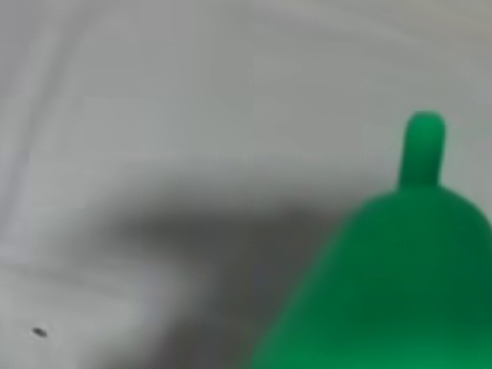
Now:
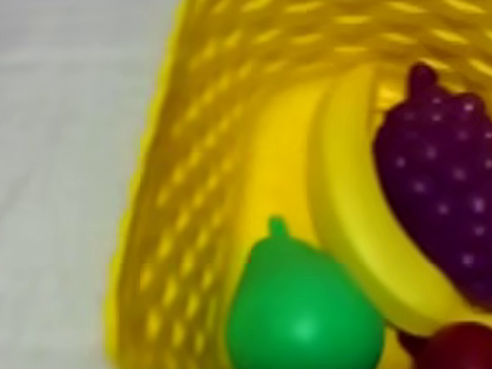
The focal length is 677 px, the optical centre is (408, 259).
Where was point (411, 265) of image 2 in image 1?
out of view
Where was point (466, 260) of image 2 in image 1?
out of view
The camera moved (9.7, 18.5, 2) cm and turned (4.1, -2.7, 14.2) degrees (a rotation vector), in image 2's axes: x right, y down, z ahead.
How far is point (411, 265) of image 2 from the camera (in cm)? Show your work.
In image 1: out of view, so can't triangulate
Depth by eye ≈ 29.3 cm
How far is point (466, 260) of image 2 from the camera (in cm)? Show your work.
In image 1: out of view, so can't triangulate
Depth by eye ≈ 29.1 cm
